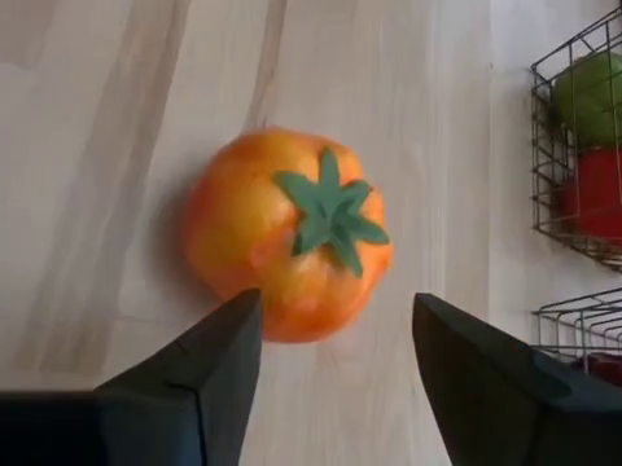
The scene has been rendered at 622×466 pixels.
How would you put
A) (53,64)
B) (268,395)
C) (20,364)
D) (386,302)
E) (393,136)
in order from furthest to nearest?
(393,136), (386,302), (268,395), (53,64), (20,364)

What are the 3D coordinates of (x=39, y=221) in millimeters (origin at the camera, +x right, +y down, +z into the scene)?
(-94, -4, 143)

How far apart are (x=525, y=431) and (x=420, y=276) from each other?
19.2 cm

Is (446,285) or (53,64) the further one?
(446,285)

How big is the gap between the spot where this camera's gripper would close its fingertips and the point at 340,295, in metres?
0.03

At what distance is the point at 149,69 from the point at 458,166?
20.9 centimetres

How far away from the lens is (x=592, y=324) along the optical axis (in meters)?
0.37

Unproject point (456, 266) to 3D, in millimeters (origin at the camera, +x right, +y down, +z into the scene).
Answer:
(95, 22, 274)

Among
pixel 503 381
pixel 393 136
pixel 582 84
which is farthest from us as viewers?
pixel 582 84

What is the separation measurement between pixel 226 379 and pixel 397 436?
18.2cm

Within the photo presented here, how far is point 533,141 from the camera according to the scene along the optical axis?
363 mm

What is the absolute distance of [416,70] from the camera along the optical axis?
28.3cm

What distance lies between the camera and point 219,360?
67 millimetres

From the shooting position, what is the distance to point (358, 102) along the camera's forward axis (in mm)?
245

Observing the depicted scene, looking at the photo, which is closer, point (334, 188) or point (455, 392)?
point (455, 392)

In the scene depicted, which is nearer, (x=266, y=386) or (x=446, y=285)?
(x=266, y=386)

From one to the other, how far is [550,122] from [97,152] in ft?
1.27

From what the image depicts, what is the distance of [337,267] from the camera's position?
5.42 inches

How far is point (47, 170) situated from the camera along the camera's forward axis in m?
0.15

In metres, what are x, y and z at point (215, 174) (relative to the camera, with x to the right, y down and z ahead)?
(-0.032, -0.020, 0.140)

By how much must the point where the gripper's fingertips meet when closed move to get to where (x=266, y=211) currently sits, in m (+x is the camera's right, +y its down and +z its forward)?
(-0.022, -0.026, 0.021)

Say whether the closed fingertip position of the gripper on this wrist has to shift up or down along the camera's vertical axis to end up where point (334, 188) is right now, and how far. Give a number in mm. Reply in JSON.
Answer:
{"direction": "up", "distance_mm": 34}

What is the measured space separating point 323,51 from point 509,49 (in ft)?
0.72

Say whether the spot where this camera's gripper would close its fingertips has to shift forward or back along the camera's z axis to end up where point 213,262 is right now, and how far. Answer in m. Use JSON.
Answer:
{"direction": "forward", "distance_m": 0.027}

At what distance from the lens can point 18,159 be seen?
0.14 meters

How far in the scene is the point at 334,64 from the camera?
239mm
